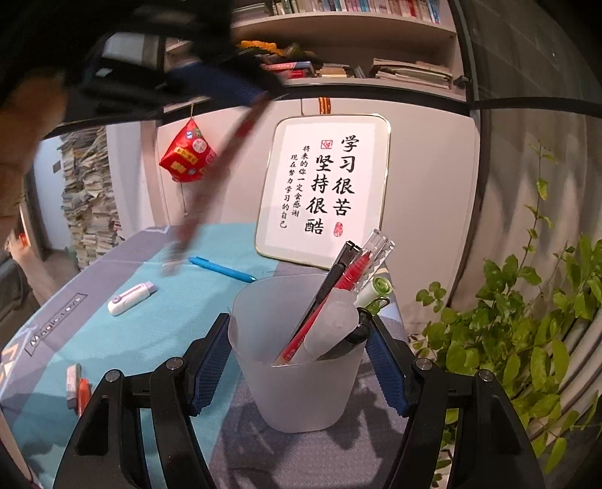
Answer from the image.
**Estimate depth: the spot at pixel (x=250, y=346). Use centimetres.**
13.2 centimetres

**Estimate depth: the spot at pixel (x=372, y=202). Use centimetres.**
29.9 centimetres

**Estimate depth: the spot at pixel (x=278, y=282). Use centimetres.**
14.2 centimetres

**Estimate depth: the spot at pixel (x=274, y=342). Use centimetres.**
14.7 centimetres

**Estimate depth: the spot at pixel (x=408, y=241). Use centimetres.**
67.0 centimetres

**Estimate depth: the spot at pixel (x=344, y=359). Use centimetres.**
9.4 centimetres

